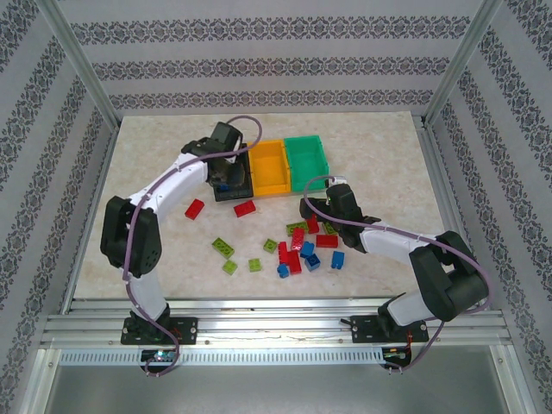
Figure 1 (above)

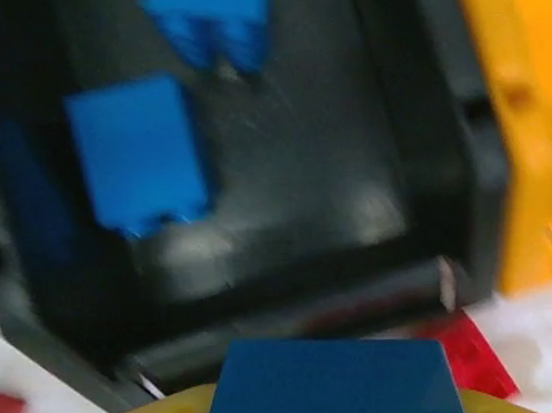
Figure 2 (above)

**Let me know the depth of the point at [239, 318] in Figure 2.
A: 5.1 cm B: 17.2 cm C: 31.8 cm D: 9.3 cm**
B

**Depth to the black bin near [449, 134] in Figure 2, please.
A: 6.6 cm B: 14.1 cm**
B

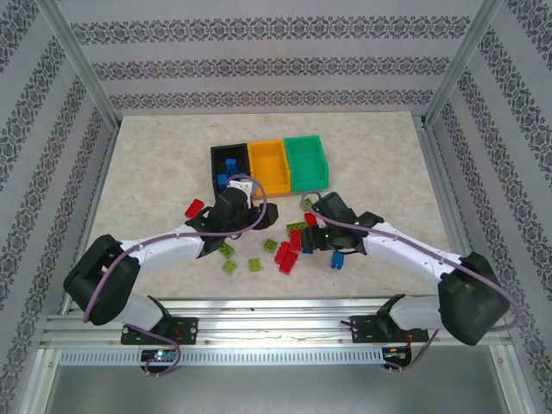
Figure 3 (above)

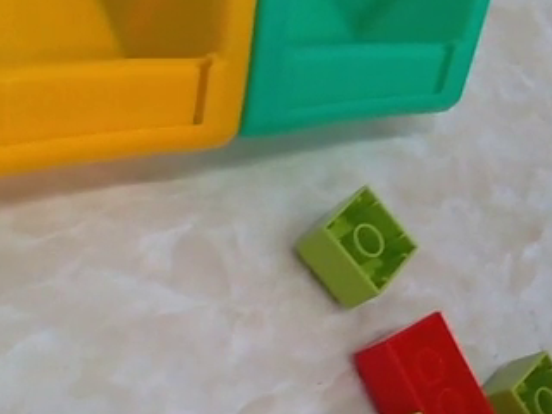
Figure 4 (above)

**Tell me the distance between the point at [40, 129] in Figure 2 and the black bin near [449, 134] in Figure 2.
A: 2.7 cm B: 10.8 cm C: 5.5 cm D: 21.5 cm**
B

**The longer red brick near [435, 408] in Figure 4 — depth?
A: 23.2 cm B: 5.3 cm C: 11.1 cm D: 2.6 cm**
A

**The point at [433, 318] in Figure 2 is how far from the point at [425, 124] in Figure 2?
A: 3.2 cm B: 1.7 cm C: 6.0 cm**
C

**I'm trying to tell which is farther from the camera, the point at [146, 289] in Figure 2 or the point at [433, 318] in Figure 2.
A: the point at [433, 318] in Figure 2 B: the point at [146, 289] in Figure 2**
B

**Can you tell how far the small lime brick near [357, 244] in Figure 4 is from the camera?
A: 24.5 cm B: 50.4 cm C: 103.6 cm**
A

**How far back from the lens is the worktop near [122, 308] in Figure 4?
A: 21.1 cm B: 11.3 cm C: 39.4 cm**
A

